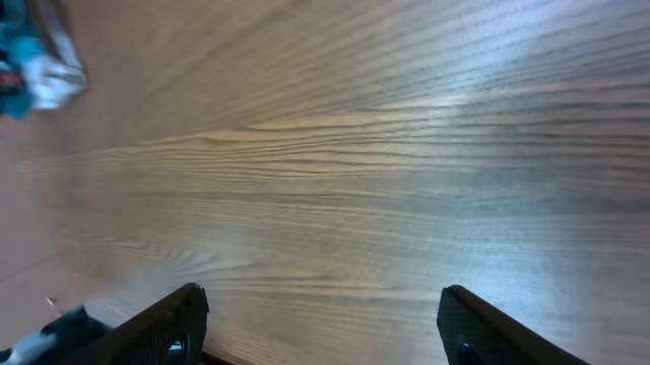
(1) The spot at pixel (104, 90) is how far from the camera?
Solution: Maybe 45.6 centimetres.
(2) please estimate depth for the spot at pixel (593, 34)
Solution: Around 17.6 centimetres.
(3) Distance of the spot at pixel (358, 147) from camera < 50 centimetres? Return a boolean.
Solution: True
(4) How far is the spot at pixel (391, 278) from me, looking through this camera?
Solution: Roughly 30.0 centimetres from the viewpoint.
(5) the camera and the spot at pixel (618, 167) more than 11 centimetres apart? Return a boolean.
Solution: True
